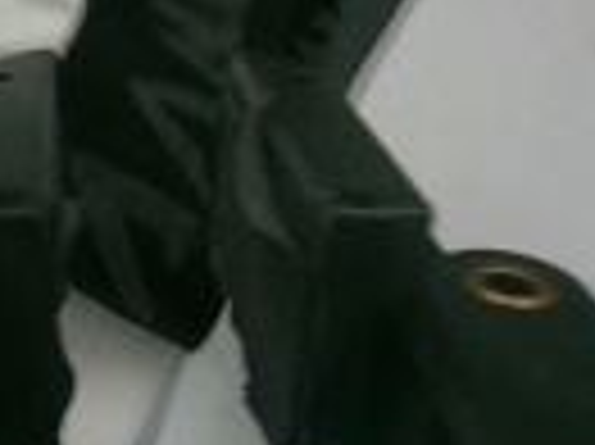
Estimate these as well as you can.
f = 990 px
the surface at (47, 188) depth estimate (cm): 8.2
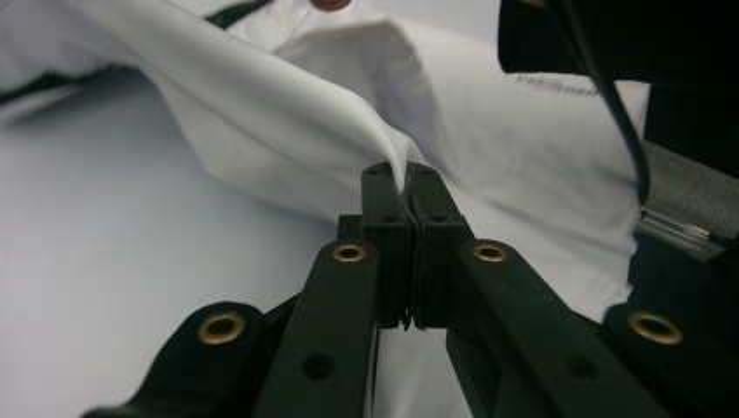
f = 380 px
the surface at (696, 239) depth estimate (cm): 104.2
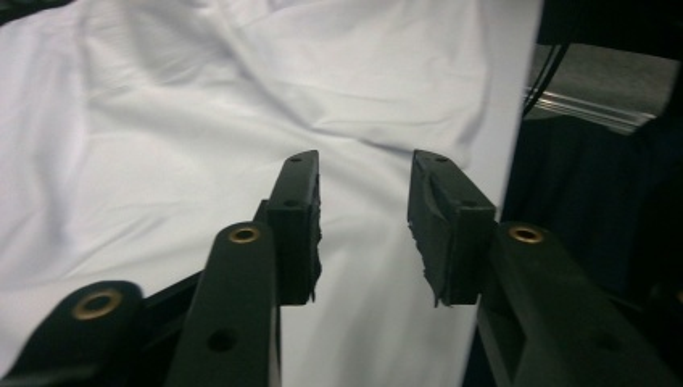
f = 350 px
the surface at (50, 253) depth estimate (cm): 16.3
